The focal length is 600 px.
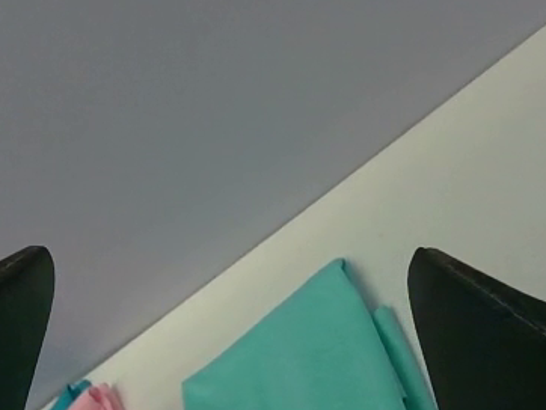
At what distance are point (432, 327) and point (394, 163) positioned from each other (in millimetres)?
487

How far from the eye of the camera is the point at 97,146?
55.3 cm

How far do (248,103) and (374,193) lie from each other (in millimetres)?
161

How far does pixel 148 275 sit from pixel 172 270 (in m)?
0.029

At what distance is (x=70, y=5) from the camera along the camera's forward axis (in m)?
0.447

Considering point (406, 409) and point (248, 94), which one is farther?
point (248, 94)

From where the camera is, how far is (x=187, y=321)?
72.9cm

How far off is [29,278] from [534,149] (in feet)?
1.528

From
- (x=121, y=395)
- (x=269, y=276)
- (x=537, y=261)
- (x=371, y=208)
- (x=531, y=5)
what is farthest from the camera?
(x=121, y=395)

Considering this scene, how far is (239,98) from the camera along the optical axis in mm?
546

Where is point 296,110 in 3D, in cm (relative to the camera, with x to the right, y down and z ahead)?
(2.2, -9.0, 56.9)

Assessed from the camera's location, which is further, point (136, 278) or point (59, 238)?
point (136, 278)

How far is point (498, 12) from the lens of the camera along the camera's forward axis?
0.533 m

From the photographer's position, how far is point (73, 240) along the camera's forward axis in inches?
25.15

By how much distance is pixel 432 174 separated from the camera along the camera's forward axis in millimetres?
569

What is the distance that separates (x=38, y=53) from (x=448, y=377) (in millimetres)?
446

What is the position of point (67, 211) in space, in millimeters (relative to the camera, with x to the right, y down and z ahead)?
(-215, 7, 606)

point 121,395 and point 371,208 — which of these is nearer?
point 371,208

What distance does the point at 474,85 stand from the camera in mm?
580

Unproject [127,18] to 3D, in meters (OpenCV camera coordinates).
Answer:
(-0.118, -0.150, 0.466)

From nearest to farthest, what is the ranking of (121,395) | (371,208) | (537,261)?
(537,261) → (371,208) → (121,395)

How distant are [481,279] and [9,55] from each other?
453 mm

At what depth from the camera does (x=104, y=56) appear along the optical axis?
0.486 meters
